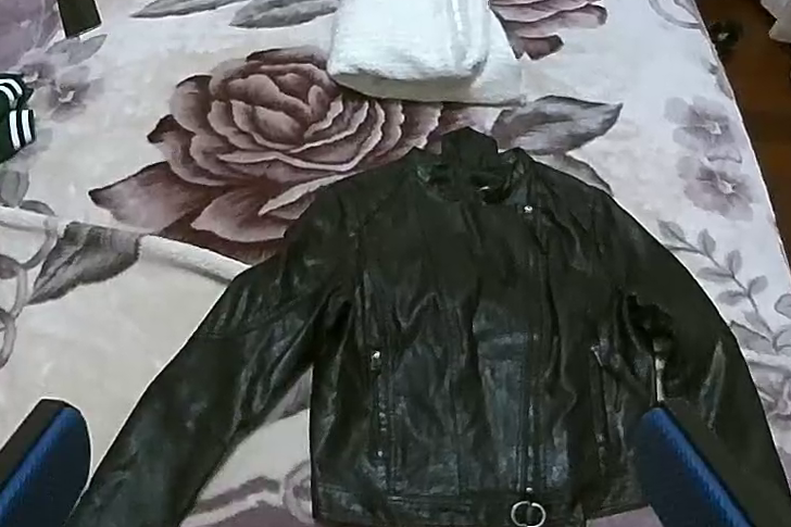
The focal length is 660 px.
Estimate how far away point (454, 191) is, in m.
1.142
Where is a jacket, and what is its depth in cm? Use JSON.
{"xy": [463, 340], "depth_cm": 98.0}
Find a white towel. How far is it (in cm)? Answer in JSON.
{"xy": [419, 30], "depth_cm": 126.4}
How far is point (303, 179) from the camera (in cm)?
120.7
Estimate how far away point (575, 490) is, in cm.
86.5
